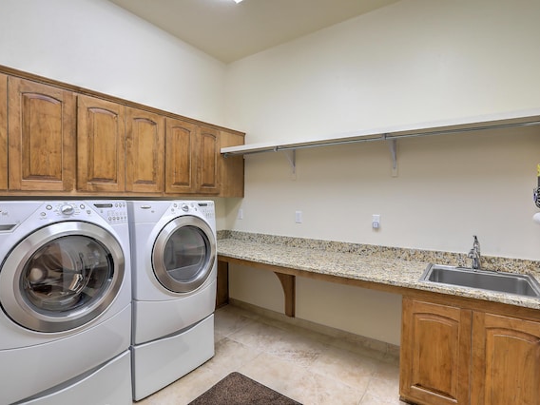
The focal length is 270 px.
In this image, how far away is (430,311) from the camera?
5.14 ft

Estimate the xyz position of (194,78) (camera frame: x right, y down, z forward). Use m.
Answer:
(-0.82, -1.36, 3.05)

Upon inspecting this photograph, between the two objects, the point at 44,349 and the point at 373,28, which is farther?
the point at 373,28

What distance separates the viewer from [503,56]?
5.96 ft

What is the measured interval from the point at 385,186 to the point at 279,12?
69.8 inches

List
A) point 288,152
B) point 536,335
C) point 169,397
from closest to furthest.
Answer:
point 536,335 < point 169,397 < point 288,152

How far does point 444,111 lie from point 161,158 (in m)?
2.31

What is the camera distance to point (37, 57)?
79.5 inches

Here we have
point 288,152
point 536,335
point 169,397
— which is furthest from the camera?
point 288,152

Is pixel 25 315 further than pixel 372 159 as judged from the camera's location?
No

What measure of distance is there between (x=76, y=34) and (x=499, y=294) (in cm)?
334

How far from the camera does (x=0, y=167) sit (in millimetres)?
1604

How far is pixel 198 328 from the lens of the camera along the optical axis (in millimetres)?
2127

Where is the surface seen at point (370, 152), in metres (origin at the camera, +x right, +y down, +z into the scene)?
(0.88, -0.44, 2.36)

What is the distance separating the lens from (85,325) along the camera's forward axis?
1518mm

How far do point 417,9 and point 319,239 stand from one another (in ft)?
6.78

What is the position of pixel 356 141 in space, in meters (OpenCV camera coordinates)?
(0.73, -0.51, 2.27)

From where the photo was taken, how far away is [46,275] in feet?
4.89

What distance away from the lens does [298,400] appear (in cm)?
178

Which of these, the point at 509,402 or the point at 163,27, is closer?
the point at 509,402

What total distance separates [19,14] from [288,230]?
8.63ft

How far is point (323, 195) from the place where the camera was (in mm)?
2631

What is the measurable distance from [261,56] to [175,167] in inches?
63.4
